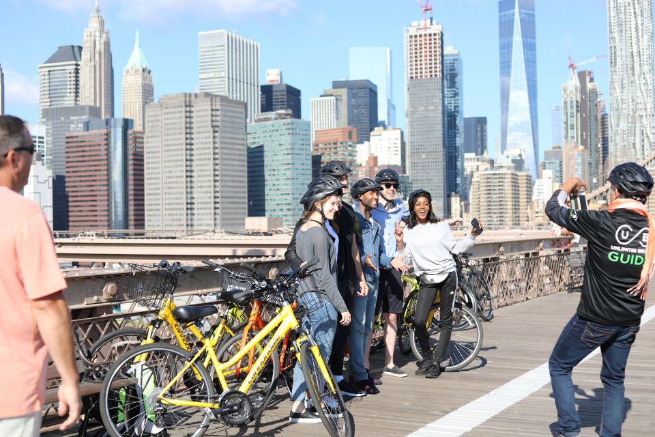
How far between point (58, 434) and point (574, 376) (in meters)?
5.01

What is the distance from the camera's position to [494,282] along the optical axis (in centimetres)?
1402

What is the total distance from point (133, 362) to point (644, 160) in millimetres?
79309

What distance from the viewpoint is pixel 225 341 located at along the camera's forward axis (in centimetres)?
604

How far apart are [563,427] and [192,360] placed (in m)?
2.54

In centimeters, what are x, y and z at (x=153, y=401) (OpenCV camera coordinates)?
(-118, 124, 527)

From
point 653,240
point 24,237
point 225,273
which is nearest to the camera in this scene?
point 24,237

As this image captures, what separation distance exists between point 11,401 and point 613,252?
3.69 meters

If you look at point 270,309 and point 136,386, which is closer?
point 136,386

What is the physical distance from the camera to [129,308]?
21.7 ft

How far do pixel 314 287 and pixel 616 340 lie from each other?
2291 millimetres

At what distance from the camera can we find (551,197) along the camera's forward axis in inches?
209

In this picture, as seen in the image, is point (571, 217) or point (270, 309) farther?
point (270, 309)

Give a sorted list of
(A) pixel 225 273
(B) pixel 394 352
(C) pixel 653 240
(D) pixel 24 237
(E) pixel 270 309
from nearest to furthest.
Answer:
(D) pixel 24 237
(C) pixel 653 240
(A) pixel 225 273
(E) pixel 270 309
(B) pixel 394 352

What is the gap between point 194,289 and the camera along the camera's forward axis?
296 inches

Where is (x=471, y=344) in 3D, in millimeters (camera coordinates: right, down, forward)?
(1568, 1368, 8453)

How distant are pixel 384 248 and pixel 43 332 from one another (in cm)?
521

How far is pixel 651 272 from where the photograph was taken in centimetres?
493

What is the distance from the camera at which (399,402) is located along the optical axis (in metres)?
6.78

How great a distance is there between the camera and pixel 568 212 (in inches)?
205

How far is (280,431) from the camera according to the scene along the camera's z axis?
5.84 metres

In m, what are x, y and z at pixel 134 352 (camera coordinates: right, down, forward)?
(-1.28, 0.88, 5.13)

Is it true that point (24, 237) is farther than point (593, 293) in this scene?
No
